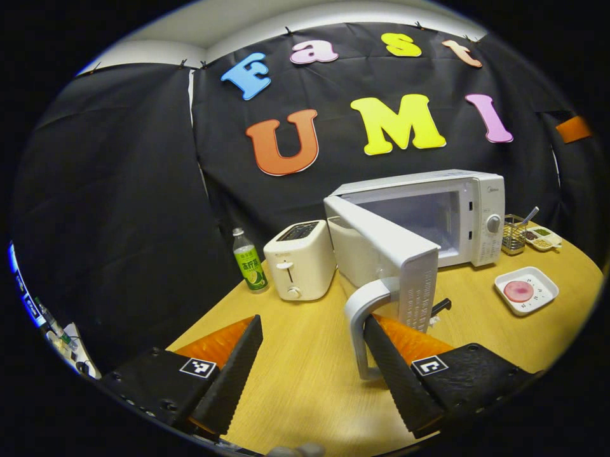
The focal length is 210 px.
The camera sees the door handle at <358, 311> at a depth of 128 millimeters.
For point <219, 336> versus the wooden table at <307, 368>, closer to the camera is point <219, 336>.
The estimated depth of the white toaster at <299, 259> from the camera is 407 millimeters.
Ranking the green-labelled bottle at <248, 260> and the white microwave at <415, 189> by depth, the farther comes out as the green-labelled bottle.
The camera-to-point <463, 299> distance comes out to 280 millimeters.
